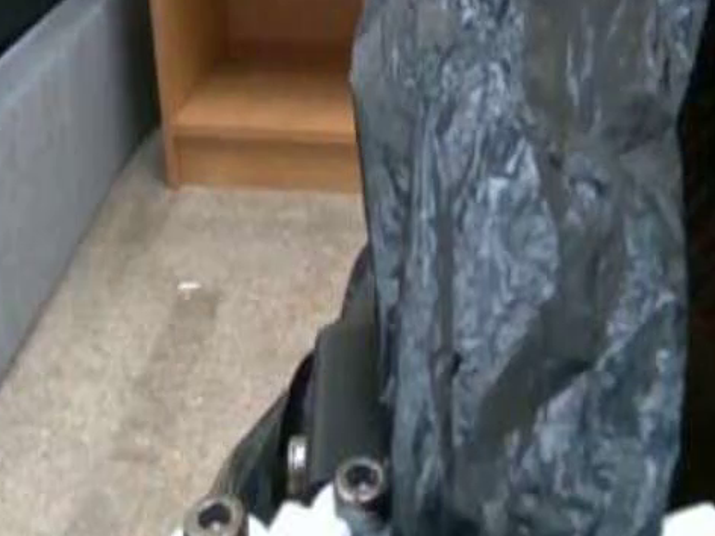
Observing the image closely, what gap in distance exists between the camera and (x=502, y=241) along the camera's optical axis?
0.091 metres

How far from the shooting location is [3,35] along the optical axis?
74.9cm

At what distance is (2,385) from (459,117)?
68.5 cm

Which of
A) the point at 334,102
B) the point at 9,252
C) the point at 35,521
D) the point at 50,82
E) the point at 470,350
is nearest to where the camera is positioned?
the point at 470,350

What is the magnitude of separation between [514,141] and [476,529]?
0.036m

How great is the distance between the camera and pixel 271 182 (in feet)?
3.219

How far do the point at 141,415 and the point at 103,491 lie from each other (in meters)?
0.077

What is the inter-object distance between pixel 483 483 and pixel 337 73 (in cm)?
104.0

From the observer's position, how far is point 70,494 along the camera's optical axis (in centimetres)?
58.6

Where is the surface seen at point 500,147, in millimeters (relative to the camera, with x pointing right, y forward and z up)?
(18, 95, 11)

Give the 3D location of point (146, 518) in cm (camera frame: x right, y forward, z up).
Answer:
(-16.3, 56.9, -14.6)

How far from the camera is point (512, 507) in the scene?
0.083m

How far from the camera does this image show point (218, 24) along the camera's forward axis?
1.145 m

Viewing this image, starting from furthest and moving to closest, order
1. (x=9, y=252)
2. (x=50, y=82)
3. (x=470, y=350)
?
(x=50, y=82) → (x=9, y=252) → (x=470, y=350)

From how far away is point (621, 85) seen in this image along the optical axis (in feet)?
0.315

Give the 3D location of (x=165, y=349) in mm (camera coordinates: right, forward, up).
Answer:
(-188, 729, -60)

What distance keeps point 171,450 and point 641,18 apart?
57.9 cm

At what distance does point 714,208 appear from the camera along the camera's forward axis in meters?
0.186

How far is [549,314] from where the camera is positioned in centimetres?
8.7

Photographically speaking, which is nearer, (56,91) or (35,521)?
(35,521)

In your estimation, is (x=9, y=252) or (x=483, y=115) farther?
(x=9, y=252)

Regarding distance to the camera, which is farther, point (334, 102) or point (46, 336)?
point (334, 102)

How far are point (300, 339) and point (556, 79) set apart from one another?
2.150 ft
